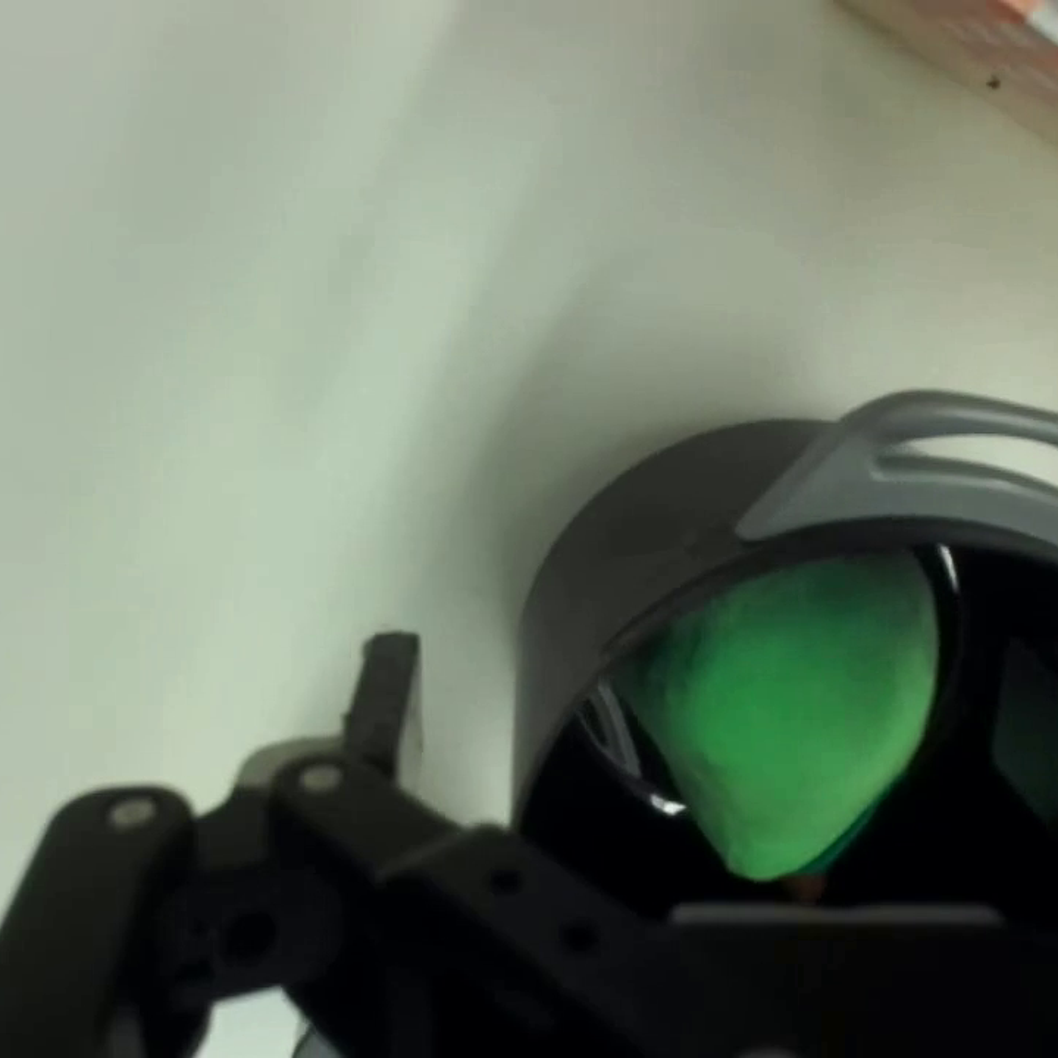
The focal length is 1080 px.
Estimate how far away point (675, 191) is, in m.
0.21
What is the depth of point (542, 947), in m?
0.08
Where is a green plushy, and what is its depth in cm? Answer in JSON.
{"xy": [800, 692], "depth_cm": 17.2}
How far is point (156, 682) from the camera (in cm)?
24.0
